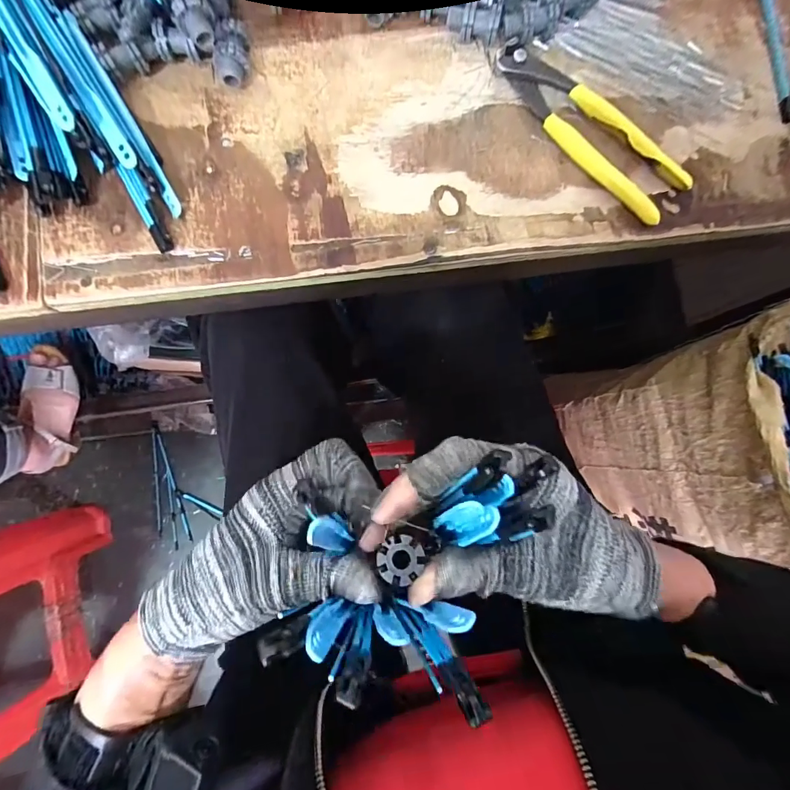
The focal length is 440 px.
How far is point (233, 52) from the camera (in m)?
0.29
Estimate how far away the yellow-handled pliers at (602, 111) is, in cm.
31.5
